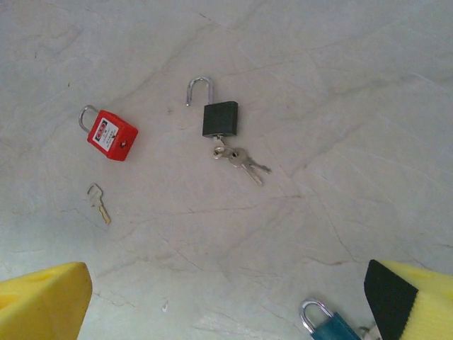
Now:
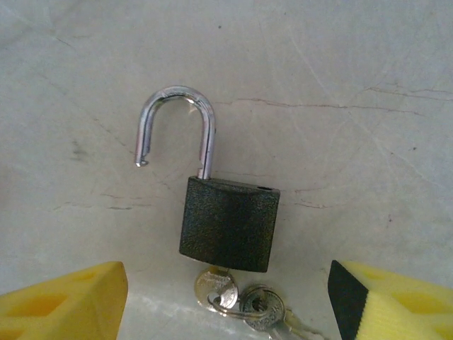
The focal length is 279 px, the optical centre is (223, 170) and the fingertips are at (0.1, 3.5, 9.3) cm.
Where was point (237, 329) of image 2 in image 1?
[229, 172]
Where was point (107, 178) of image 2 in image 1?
[179, 118]
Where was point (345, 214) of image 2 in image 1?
[269, 109]
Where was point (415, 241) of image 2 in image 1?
[300, 114]
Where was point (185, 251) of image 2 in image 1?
[204, 133]
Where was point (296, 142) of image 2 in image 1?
[245, 85]
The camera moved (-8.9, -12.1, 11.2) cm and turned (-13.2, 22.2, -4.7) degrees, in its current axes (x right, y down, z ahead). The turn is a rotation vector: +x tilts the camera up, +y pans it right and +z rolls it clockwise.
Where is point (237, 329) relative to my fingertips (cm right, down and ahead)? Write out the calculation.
Same point in image 1: (229, 172)
Lens distortion: small
With the camera's turn undone = (229, 172) rotated by (13.2, -22.2, 4.7) degrees = (117, 99)
Parallax in y = 99 - 329 = -230 px
Pixels from centre = 99 - 170 = -71 px
Depth = (focal length · move down - pixels from centre · move ahead) / parallax = (279 · (-12.1) - (-71) · 11.2) / (-230) = (-3375.9 - (-795.2)) / (-230) = -2580.7 / (-230) = 11.2 cm
Right of the camera = (x - centre x) · depth / focal length = (237 - 223) · 11.2 / 279 = 0.6 cm
Down from the camera = (y - centre y) · depth / focal length = (329 - 170) · 11.2 / 279 = 6.4 cm
Offset = (right, down, depth) - fingertips = (0.6, 6.4, 11.2) - (0.1, 3.5, 9.3) = (0.5, 2.9, 1.9) cm
Between the fingers? no
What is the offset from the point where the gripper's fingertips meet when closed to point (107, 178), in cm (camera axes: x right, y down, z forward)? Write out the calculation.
Same point in image 1: (179, 118)
Lens distortion: small
With the camera's turn undone = (179, 118) rotated by (13.2, -22.2, 4.7) degrees = (53, 22)
Parallax in y = 22 - 178 = -156 px
Pixels from centre = 22 - 170 = -148 px
Depth = (focal length · move down - pixels from centre · move ahead) / parallax = (279 · (-12.1) - (-148) · 11.2) / (-156) = (-3375.9 - (-1657.6)) / (-156) = -1718.3 / (-156) = 11.0 cm
Right of the camera = (x - centre x) · depth / focal length = (107 - 223) · 11.0 / 279 = -4.6 cm
Down from the camera = (y - centre y) · depth / focal length = (178 - 170) · 11.0 / 279 = 0.3 cm
Offset = (right, down, depth) - fingertips = (-4.6, 0.3, 11.0) - (0.1, 3.5, 9.3) = (-4.7, -3.2, 1.7) cm
Between the fingers? no
